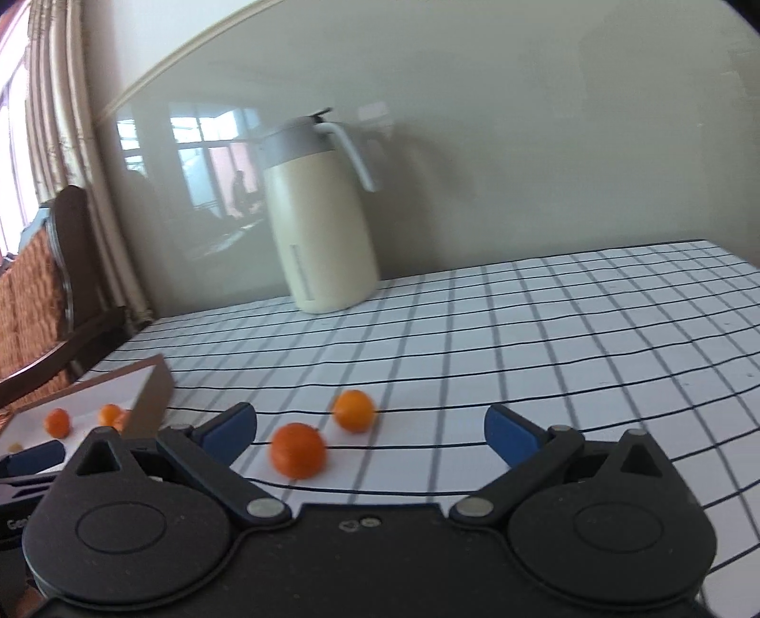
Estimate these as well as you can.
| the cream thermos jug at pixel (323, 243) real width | 12.5 cm. |
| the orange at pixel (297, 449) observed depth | 21.2 cm. |
